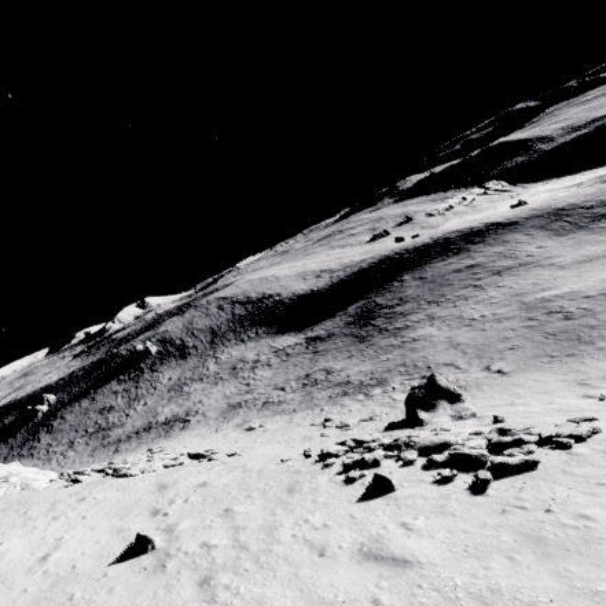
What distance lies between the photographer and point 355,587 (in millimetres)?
9067

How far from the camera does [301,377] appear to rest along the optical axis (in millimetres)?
53056

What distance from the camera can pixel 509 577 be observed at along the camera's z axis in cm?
853

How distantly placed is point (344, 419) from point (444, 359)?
986cm

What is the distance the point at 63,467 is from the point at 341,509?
59.7 metres

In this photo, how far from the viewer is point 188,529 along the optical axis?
1324 centimetres

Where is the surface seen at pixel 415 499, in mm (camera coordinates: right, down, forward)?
(2843, 5029, 12486)

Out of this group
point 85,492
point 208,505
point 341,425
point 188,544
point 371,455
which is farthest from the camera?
point 341,425

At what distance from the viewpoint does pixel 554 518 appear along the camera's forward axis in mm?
10142

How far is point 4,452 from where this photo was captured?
74.4 m

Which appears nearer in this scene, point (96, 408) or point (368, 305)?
point (368, 305)

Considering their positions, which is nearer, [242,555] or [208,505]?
[242,555]

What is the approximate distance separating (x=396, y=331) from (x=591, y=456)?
3708 cm

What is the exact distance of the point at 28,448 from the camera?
237 feet

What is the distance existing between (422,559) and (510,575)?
5.32 feet

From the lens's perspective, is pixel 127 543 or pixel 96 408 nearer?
pixel 127 543

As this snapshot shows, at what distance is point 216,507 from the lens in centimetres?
1464

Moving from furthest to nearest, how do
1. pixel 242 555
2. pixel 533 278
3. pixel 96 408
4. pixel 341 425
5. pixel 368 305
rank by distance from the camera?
pixel 96 408 → pixel 368 305 → pixel 533 278 → pixel 341 425 → pixel 242 555

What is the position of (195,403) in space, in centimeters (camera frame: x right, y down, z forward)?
(-1508, 1362, 6169)

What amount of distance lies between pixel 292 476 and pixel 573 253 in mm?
45886

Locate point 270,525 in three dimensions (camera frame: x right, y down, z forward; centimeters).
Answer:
(-96, 587, 1252)

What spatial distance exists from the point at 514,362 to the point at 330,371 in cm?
2232

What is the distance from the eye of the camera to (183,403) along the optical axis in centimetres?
6457
